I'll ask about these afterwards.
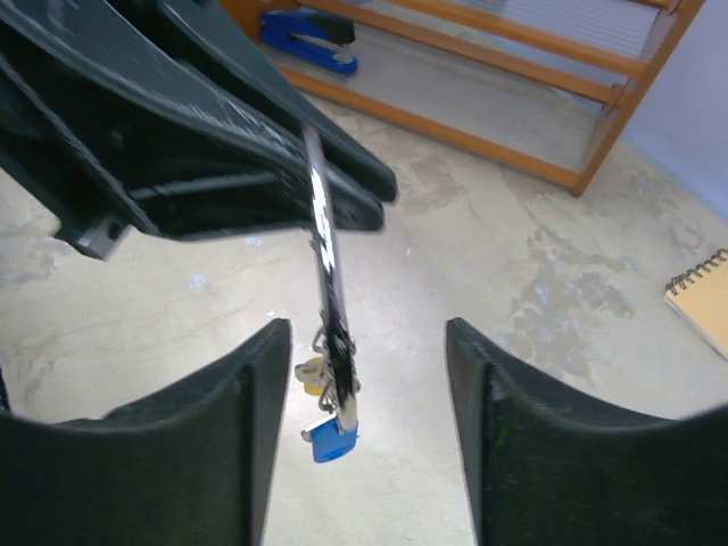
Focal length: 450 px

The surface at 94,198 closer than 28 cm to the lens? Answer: Yes
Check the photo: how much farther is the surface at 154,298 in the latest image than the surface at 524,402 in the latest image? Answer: 35.0 cm more distance.
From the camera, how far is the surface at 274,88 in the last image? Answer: 12.9 cm from the camera.
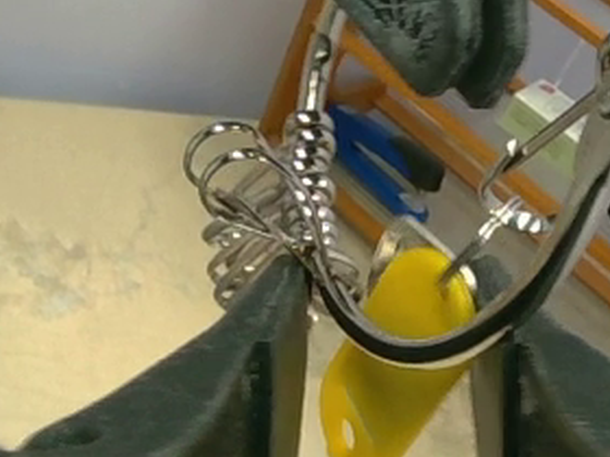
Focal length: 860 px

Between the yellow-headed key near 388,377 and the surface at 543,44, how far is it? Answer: Approximately 89.5 cm.
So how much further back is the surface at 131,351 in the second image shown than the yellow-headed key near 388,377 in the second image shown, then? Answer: About 49.1 cm.
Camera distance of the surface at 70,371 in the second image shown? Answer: Close to 60.4 cm.
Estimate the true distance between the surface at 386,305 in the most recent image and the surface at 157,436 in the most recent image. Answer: Close to 6.8 cm.
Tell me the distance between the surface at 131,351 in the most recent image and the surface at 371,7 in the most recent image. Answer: I'd say 52.8 cm.
